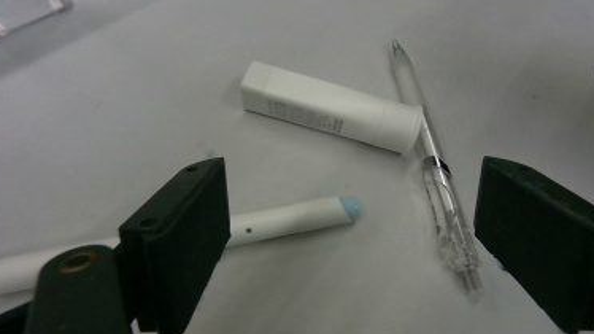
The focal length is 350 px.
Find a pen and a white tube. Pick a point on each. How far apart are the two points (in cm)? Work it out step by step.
Pen: at (458, 245), depth ≈ 16.4 cm
White tube: at (331, 212), depth ≈ 15.1 cm
Gap in the image plane ≈ 6.4 cm
Depth gap = 16.4 - 15.1 = 1.3 cm
Straight-line distance = √(gap in the image plane² + depth gap²) = √(6.4² + 1.3²) = 6.5 cm
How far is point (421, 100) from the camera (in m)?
0.198
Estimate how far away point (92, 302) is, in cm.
5.2
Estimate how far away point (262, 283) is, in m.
0.143
